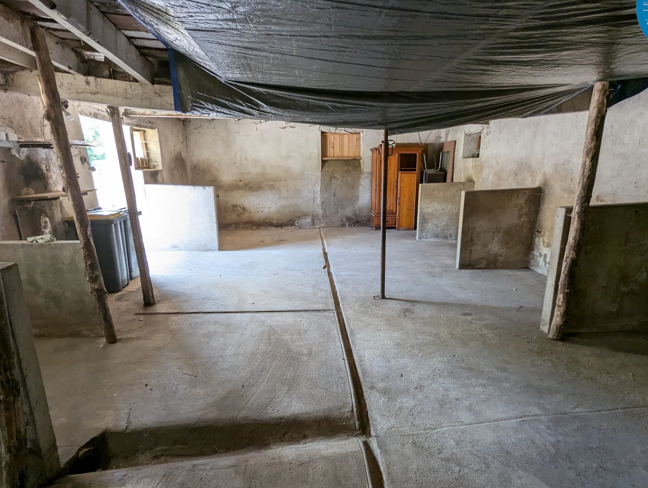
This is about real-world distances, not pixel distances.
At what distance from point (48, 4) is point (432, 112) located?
2.60 meters

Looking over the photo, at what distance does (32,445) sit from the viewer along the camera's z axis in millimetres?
1545

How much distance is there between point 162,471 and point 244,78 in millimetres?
2373

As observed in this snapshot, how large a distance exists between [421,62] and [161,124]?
241 inches

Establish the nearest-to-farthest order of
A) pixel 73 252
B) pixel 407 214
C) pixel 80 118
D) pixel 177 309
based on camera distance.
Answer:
pixel 73 252 → pixel 177 309 → pixel 80 118 → pixel 407 214

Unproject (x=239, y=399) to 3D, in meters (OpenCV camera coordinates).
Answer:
(-0.52, 0.98, 2.16)

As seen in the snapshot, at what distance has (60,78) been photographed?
2.98 m

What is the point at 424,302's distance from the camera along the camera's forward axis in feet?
11.7

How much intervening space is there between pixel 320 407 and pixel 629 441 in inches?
66.0

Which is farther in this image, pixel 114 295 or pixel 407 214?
pixel 407 214

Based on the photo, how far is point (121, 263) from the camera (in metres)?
4.20

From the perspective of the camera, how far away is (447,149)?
23.2 ft

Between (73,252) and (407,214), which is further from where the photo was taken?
(407,214)

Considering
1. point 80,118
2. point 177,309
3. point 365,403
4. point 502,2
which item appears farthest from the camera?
point 80,118

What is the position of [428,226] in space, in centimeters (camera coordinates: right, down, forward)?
(199, -33, 641)

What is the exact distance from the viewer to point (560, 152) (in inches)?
160

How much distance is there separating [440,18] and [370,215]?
689cm

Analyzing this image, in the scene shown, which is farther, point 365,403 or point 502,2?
point 365,403

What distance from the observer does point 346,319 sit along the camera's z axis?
10.5 feet

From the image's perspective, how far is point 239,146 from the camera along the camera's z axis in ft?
25.2

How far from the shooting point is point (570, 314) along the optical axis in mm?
2805

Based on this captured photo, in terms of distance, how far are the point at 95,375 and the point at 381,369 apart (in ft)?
6.54

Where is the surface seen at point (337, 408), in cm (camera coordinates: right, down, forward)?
(8, 99, 204)
